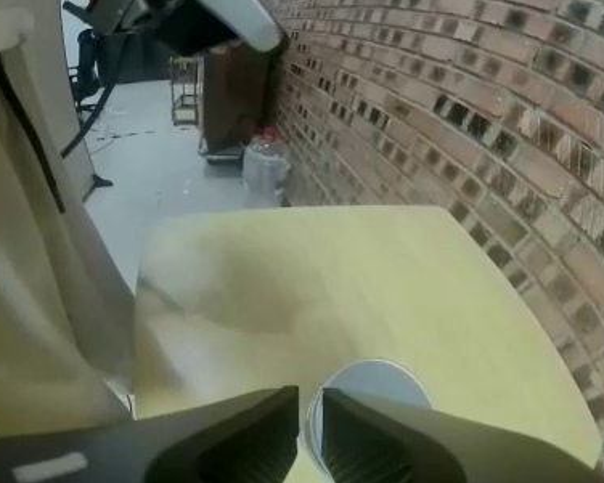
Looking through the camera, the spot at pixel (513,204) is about 37.5 cm away.
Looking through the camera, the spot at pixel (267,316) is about 25.6 cm away.
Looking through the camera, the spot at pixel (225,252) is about 31.0 cm away.
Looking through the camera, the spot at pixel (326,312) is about 27.3 cm away.
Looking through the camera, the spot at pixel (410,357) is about 24.7 cm away.
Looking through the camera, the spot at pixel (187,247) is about 30.3 cm away.
